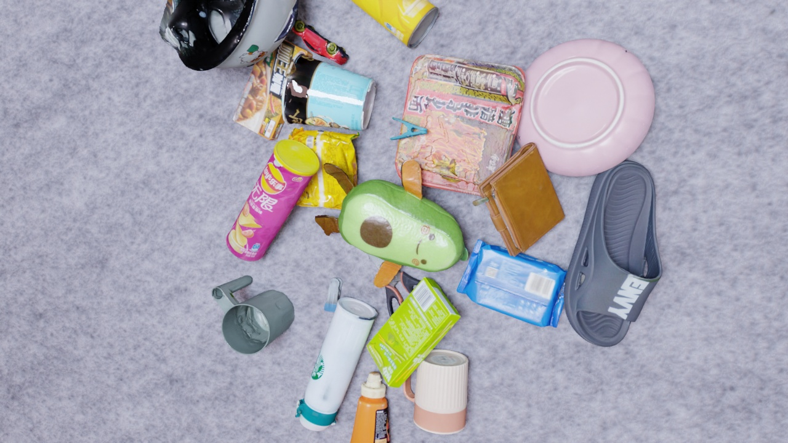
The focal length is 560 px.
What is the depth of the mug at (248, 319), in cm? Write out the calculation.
Edge pixels: (221, 330), (292, 303)
Actual span ≈ 12.3 cm
Apparent span = sqrt((292 - 221)^2 + (330 - 303)^2) = 76 px
Depth = focal length * actual span / apparent span = 560 * 12.3 / 76 = 90.6 cm
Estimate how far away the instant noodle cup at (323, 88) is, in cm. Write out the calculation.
Edge pixels: (285, 88), (374, 101)
Actual span ≈ 13.4 cm
Apparent span = sqrt((374 - 285)^2 + (101 - 88)^2) = 90 px
Depth = focal length * actual span / apparent span = 560 * 13.4 / 90 = 83.4 cm
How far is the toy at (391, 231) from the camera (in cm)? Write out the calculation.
Edge pixels: (316, 222), (457, 222)
Actual span ≈ 20.9 cm
Apparent span = 457 - 316 = 141 px
Depth = focal length * actual span / apparent span = 560 * 20.9 / 141 = 83.0 cm
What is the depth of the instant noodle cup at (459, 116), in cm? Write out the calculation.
Edge pixels: (470, 60), (448, 190)
Actual span ≈ 19.1 cm
Apparent span = sqrt((470 - 448)^2 + (190 - 60)^2) = 132 px
Depth = focal length * actual span / apparent span = 560 * 19.1 / 132 = 81.0 cm
